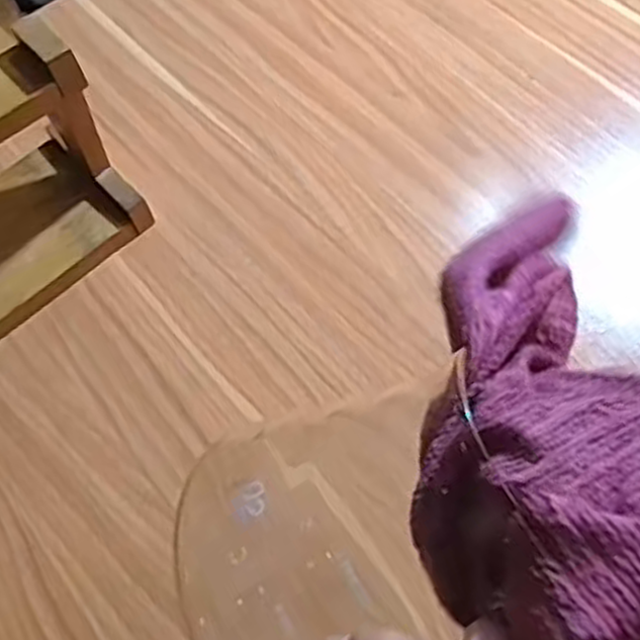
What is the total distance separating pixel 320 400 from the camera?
1.980ft

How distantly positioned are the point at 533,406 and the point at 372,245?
0.441 meters

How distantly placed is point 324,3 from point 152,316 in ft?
1.233

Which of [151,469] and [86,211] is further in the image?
[86,211]

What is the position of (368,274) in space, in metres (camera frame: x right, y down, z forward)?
(0.040, -0.038, 0.644)

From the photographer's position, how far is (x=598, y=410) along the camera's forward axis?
22.2cm

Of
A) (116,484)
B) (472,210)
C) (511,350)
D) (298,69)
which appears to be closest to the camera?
(511,350)

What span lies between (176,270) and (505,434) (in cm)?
47.8

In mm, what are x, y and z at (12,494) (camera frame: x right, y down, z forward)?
(-221, 123, 592)

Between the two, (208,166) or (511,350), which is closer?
(511,350)

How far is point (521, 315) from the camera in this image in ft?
0.815

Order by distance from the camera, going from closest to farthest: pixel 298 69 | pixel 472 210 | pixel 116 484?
pixel 116 484, pixel 472 210, pixel 298 69

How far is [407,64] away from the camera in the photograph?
739 mm

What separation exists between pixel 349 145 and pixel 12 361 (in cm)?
33.5

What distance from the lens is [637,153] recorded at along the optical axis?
0.673 metres

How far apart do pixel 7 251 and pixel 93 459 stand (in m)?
0.201

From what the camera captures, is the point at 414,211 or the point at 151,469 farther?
the point at 414,211

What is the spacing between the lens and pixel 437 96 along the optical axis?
0.720 meters

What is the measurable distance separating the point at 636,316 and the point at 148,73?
50.4 centimetres

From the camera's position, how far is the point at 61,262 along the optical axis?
2.109 feet

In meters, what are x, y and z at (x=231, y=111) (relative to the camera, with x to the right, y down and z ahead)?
(-0.085, -0.198, 0.731)

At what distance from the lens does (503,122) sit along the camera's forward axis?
2.298 feet

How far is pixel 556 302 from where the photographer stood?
275 mm
